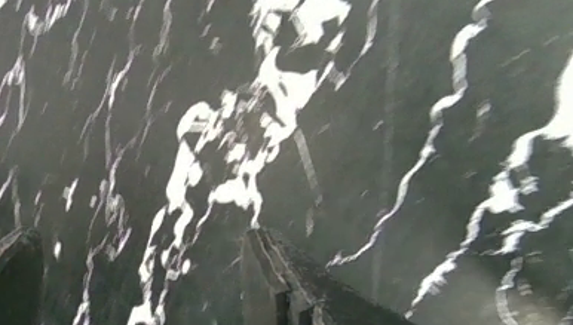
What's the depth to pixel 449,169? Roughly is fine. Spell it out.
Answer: twenty-three centimetres
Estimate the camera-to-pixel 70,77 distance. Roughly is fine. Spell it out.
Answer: thirty-four centimetres
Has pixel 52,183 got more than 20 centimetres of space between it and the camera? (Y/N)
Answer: Y
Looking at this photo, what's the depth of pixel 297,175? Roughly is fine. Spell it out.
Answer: twenty-six centimetres
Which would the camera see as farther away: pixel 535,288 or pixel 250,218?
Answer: pixel 250,218
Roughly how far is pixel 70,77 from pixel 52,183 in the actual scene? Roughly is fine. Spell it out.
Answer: six centimetres
